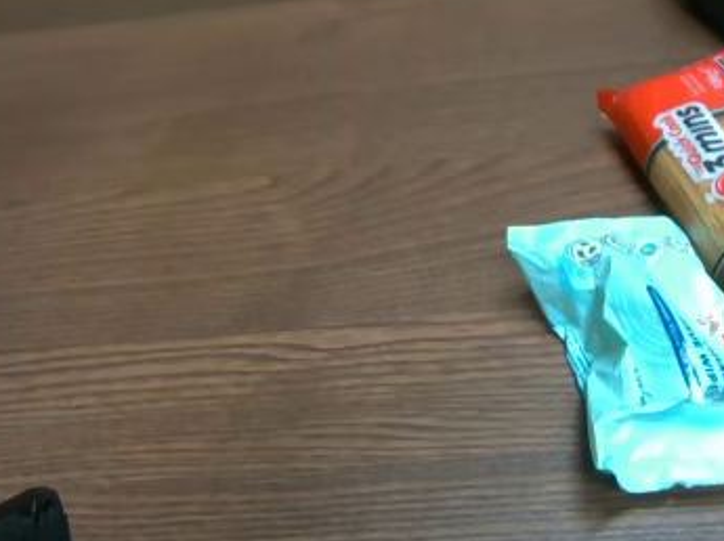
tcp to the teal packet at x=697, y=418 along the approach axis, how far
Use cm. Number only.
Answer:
12.0
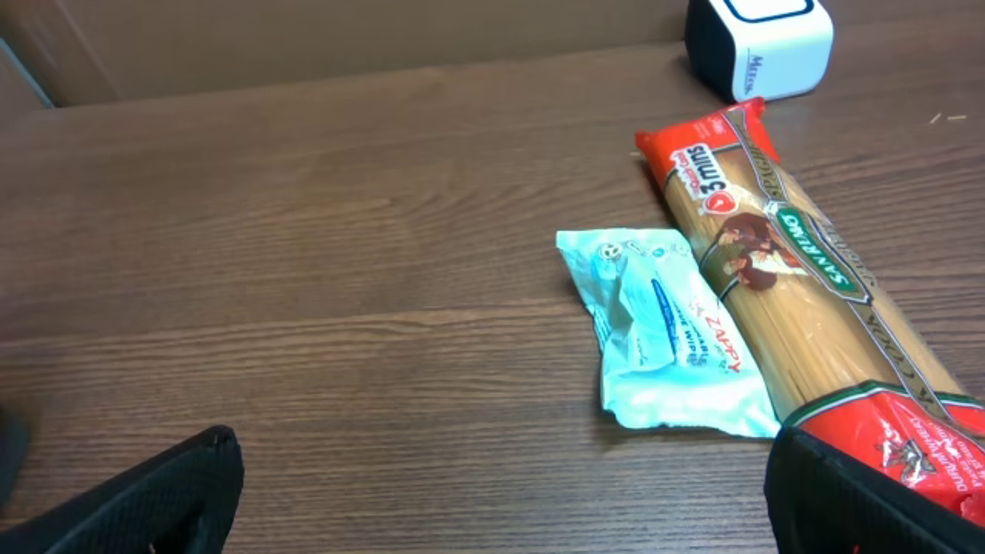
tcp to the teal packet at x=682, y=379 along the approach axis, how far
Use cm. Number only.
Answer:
11.8
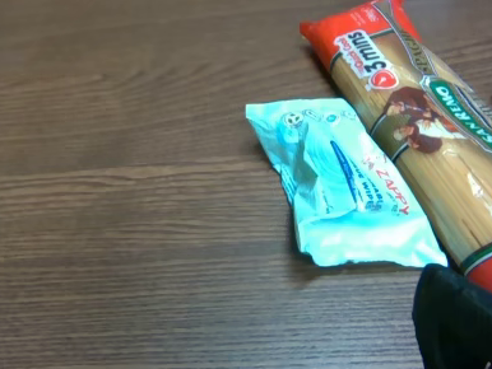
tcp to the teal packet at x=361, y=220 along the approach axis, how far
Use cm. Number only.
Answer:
12.0
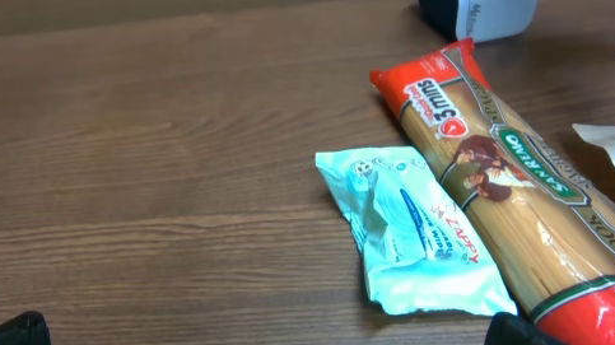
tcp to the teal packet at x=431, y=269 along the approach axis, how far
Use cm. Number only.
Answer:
12.0
